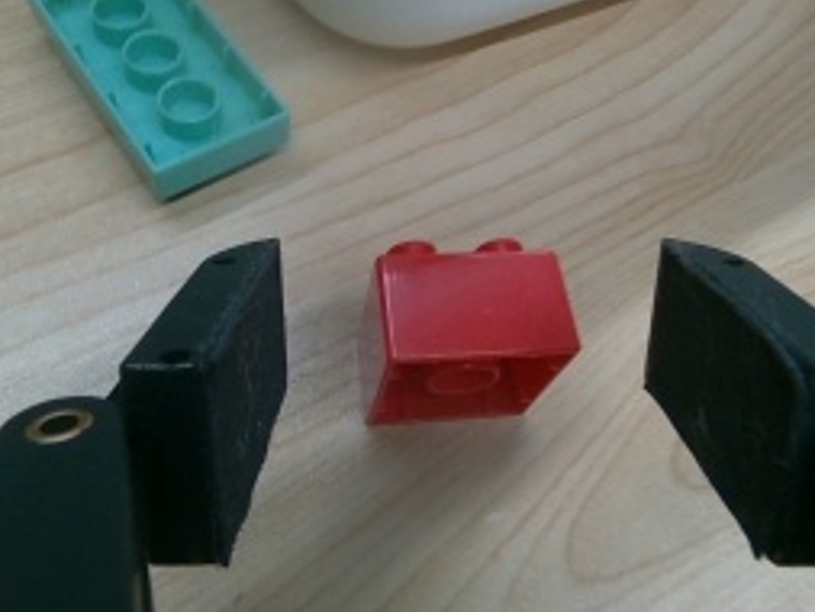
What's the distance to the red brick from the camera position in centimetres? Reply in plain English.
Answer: In this image, the depth of the red brick is roughly 11.0cm.
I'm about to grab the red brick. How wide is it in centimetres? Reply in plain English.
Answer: To grasp the red brick, the gripper must open about 3.1cm.
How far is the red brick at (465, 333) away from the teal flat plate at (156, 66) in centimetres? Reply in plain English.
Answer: The straight-line distance between the red brick and the teal flat plate is 9.9cm.
